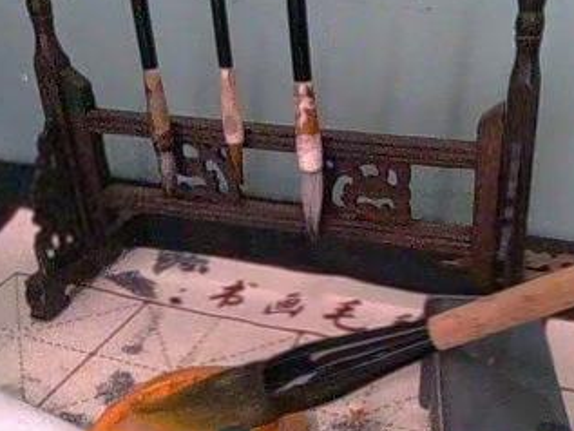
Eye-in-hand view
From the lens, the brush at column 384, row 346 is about 11 in away.
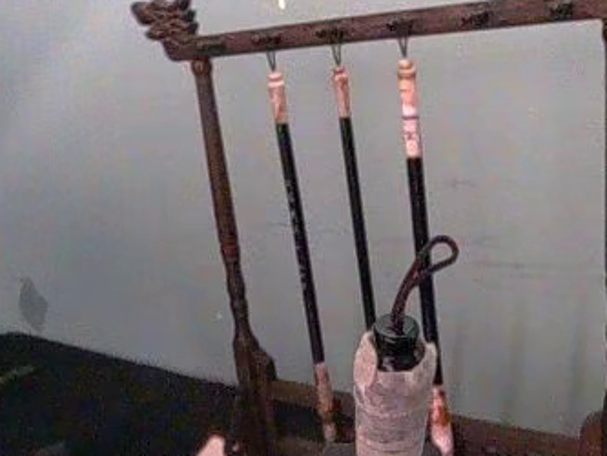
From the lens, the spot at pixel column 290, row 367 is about 27 in away.
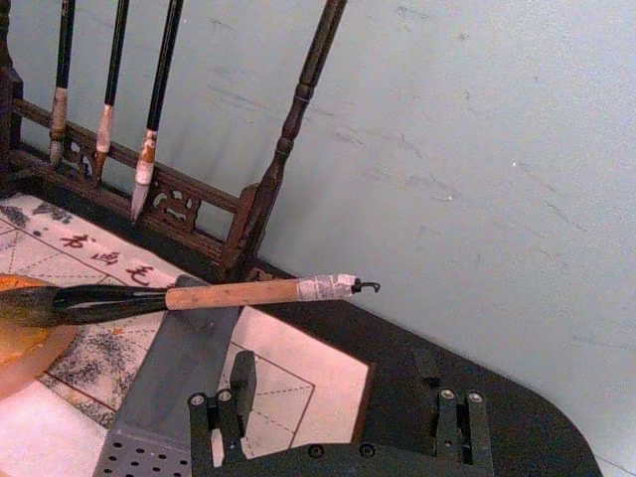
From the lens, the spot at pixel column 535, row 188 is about 14 in away.
